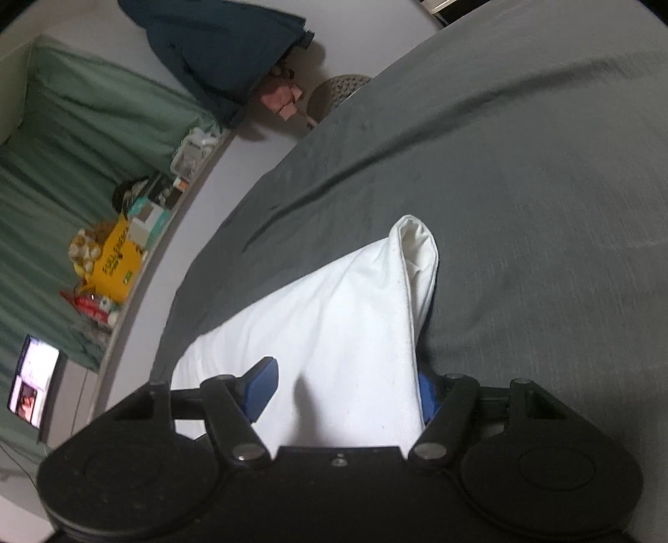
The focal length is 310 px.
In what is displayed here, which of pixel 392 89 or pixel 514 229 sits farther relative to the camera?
pixel 392 89

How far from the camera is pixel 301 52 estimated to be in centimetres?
122.7

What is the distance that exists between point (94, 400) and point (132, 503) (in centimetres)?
84.0

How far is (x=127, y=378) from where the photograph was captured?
2.216 ft

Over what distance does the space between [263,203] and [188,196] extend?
67.8 centimetres

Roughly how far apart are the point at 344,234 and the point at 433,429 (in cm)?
20.8

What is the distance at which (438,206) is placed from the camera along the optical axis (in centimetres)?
18.8

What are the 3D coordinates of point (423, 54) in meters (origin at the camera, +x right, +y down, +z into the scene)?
(0.115, -0.326, 0.330)

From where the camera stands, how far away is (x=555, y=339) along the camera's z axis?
0.102 meters

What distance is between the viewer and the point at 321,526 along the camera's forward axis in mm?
39

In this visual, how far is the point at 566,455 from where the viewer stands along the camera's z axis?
0.047m

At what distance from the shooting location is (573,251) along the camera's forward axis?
0.109 metres

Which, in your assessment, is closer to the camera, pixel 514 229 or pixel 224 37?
pixel 514 229

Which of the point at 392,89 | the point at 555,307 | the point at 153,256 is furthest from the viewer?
the point at 153,256

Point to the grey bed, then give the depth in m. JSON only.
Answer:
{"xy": [522, 176], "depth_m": 0.146}

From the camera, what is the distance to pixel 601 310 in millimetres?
90

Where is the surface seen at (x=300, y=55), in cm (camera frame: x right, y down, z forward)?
(-20.4, -119.1, 124.3)

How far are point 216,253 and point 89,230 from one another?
3.037 ft
